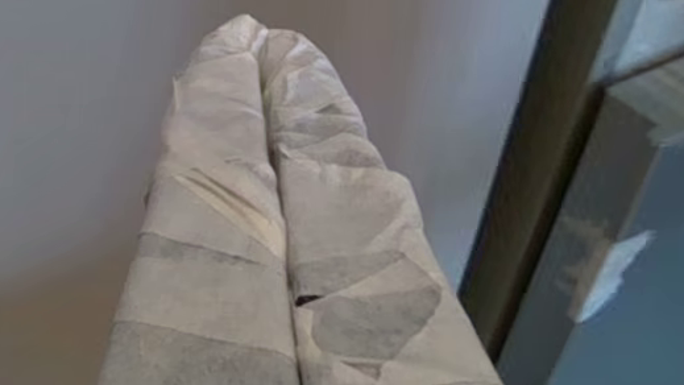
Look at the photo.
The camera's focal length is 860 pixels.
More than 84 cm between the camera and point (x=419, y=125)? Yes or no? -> No.
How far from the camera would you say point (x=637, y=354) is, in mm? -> Point (x=637, y=354) appears at a camera distance of 911 mm.
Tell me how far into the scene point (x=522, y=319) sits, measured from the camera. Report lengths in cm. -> The camera sees point (x=522, y=319) at a depth of 81.9 cm.
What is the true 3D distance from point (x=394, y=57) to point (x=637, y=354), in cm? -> The straight-line distance between point (x=394, y=57) and point (x=637, y=354) is 50.9 cm.
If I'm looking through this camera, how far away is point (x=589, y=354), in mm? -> Point (x=589, y=354) sits 825 mm from the camera.
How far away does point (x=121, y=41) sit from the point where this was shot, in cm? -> The range from the camera to point (x=121, y=41) is 39.4 cm.
